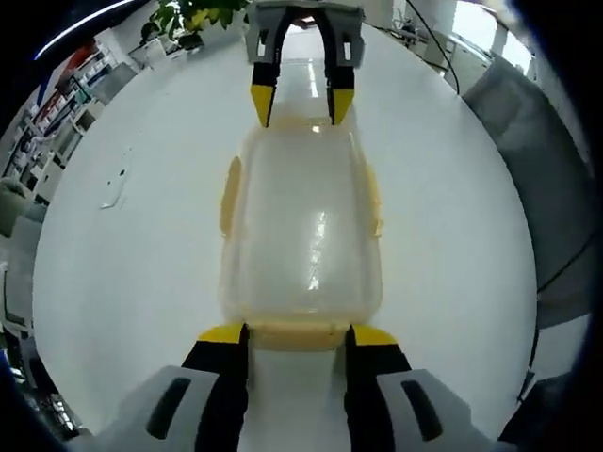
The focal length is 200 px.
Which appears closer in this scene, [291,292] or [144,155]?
[291,292]

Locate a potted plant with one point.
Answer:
[188, 17]

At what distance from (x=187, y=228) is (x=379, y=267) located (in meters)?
0.164

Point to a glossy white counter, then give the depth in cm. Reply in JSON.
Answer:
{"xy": [132, 264], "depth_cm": 15.1}

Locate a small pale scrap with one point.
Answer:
[115,188]

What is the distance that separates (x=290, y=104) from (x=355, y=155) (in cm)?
11.2

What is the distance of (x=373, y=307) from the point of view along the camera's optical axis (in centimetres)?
12.8

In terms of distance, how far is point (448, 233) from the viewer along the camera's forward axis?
0.465ft

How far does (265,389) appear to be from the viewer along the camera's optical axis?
111 mm

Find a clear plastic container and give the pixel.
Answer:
(301,226)

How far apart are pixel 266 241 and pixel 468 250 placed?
0.184 m

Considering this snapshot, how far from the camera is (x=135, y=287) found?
142mm

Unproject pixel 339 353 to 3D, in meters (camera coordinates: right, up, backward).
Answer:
(0.029, -0.084, -0.118)

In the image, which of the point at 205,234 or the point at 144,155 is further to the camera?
the point at 144,155

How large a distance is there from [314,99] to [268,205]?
0.162 meters

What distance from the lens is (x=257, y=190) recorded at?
0.166 meters

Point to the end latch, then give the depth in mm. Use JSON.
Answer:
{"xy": [294, 335], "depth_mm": 115}

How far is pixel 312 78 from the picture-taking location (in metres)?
0.234

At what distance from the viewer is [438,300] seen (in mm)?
124

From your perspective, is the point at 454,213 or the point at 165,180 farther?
the point at 165,180

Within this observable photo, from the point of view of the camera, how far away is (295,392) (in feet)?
0.361

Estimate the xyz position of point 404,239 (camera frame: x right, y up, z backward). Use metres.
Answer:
(0.085, -0.005, -0.143)
